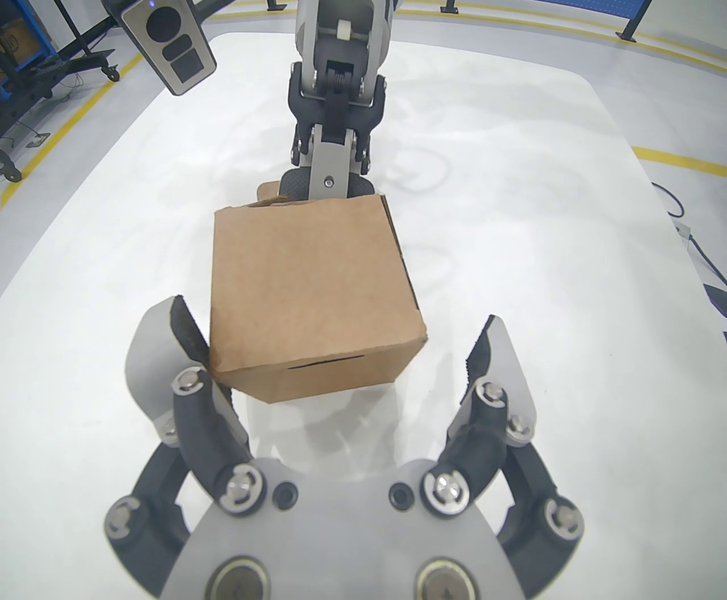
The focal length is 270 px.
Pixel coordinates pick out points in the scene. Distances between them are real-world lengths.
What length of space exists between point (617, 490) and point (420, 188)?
261 millimetres

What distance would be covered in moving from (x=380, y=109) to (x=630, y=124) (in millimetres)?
2079

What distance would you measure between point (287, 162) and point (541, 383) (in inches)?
11.11

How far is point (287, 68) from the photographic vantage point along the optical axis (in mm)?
352

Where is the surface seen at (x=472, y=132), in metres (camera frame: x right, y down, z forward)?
(0.142, -0.195, 0.298)

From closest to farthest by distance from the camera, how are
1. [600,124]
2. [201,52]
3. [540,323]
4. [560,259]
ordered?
[201,52], [540,323], [560,259], [600,124]

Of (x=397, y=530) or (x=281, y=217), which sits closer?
(x=397, y=530)

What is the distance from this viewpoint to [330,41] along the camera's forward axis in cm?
12.1

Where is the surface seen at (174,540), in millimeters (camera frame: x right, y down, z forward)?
(-41, 56, 60)

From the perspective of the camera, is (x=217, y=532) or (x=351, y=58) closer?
(x=217, y=532)

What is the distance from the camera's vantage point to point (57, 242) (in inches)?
8.62

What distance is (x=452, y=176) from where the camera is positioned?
263 mm

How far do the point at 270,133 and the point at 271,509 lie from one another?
331mm

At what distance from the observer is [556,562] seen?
0.051 meters

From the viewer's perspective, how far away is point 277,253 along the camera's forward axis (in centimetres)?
11.7

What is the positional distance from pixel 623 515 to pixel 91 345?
35.1 centimetres

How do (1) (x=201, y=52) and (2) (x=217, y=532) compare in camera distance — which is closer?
(2) (x=217, y=532)

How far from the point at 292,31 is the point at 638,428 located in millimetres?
2739

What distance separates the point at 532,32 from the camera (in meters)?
1.859

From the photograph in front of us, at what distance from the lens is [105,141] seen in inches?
51.72

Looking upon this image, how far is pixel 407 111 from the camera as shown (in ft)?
1.029

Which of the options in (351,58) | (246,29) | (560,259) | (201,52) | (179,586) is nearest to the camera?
(179,586)

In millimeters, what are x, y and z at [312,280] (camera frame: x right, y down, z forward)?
(-14, -10, 110)
